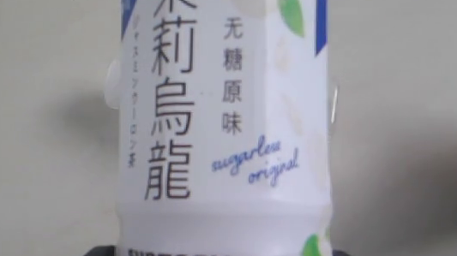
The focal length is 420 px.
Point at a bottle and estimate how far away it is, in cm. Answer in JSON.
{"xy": [224, 252], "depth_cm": 9.3}
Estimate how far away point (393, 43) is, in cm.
38.0
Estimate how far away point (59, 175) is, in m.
0.36
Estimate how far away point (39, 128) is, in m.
0.37
